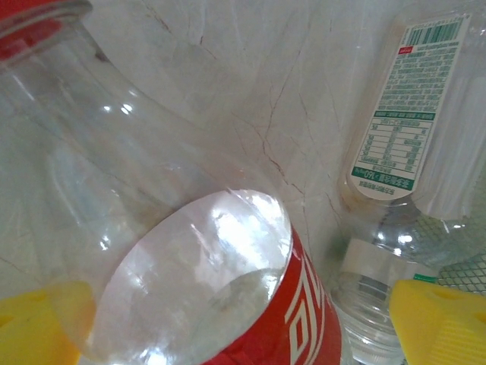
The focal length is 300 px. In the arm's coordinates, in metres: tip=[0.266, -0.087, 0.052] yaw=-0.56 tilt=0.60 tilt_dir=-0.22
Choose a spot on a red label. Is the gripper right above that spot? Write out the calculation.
Red label: at (289, 334)
Spot straight below the gripper: (241, 296)
Offset right in the image ≈ -0.005 m (as if seen from straight overhead; perspective puts the point's pixel right of the landing spot)
Offset up in the image ≈ 0.008 m (as if seen from straight overhead; perspective puts the point's pixel below the landing spot)
Image right, in the arm's axes = (cos(yaw), sin(yaw)) = (cos(-0.56), sin(-0.56)) = (0.847, -0.531)
Image up, in the arm's axes = (-sin(yaw), cos(yaw)) = (0.531, 0.847)
Move = offset right × image right + offset up × image up = -0.005 × (0.847, -0.531) + 0.008 × (0.531, 0.847) = (0.000, 0.009) m
Target = tip + move = (0.266, -0.087) + (0.000, 0.009) = (0.266, -0.078) m
Length of the move = √(0.000² + 0.009²) = 0.009 m
Lined up (within 0.02 m)? 0.009 < 0.02, so yes
